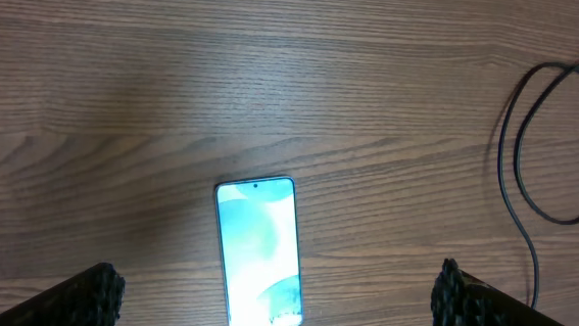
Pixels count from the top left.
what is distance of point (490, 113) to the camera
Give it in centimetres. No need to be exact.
38 centimetres
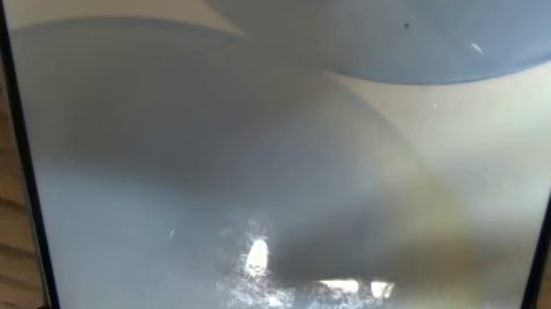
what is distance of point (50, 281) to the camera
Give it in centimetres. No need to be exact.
8 centimetres
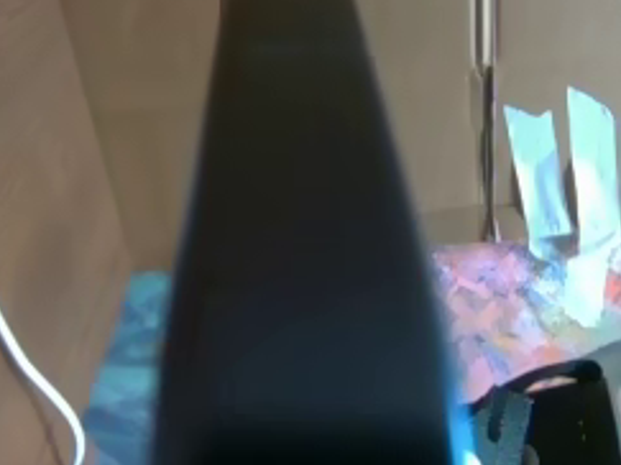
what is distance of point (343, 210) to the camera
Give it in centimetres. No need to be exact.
6 centimetres
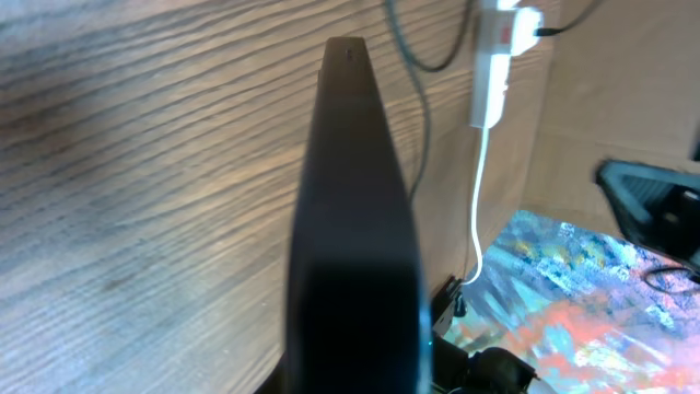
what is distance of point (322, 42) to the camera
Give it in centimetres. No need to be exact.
25 centimetres
